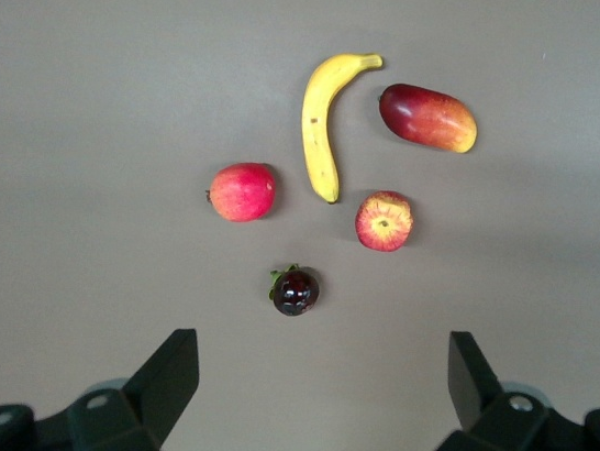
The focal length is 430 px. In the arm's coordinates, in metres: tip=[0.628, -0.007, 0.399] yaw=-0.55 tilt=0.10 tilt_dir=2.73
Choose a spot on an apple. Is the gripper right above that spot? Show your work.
Apple: pixel (384, 217)
Going straight down, the gripper lands at: (370, 214)
Offset right in the image ≈ 0.015 m
Offset up in the image ≈ -0.003 m
Image right, in the arm's axes = (cos(yaw), sin(yaw)) = (cos(-0.55), sin(-0.55)) = (0.853, -0.523)
Image up, in the arm's axes = (-sin(yaw), cos(yaw)) = (0.523, 0.853)
Move = offset right × image right + offset up × image up = 0.015 × (0.853, -0.523) + (-0.003) × (0.523, 0.853) = (0.011, -0.010) m
Target = tip + move = (0.628, -0.007) + (0.011, -0.010) = (0.639, -0.017) m
Distance to move = √(0.011² + (-0.010)²) = 0.015 m
Lined up (within 0.02 m)? 0.015 < 0.02, so yes
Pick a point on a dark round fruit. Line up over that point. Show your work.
Dark round fruit: pixel (296, 290)
Going straight down, the gripper lands at: (370, 214)
Offset right in the image ≈ -0.098 m
Offset up in the image ≈ -0.100 m
Image right, in the arm's axes = (cos(yaw), sin(yaw)) = (cos(-0.55), sin(-0.55)) = (0.853, -0.523)
Image up, in the arm's axes = (-sin(yaw), cos(yaw)) = (0.523, 0.853)
Move = offset right × image right + offset up × image up = -0.098 × (0.853, -0.523) + (-0.100) × (0.523, 0.853) = (-0.136, -0.034) m
Target = tip + move = (0.628, -0.007) + (-0.136, -0.034) = (0.492, -0.041) m
Distance to move = √((-0.136)² + (-0.034)²) = 0.140 m
Lined up already (within 0.02 m)? 0.140 ≥ 0.02, so no
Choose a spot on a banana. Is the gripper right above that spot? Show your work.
Banana: pixel (337, 70)
Going straight down, the gripper lands at: (370, 214)
Offset right in the image ≈ -0.038 m
Offset up in the image ≈ 0.171 m
Image right, in the arm's axes = (cos(yaw), sin(yaw)) = (cos(-0.55), sin(-0.55)) = (0.853, -0.523)
Image up, in the arm's axes = (-sin(yaw), cos(yaw)) = (0.523, 0.853)
Move = offset right × image right + offset up × image up = -0.038 × (0.853, -0.523) + 0.171 × (0.523, 0.853) = (0.057, 0.166) m
Target = tip + move = (0.628, -0.007) + (0.057, 0.166) = (0.685, 0.159) m
Distance to move = √(0.057² + 0.166²) = 0.176 m
Lined up (within 0.02 m)? 0.176 ≥ 0.02, so no
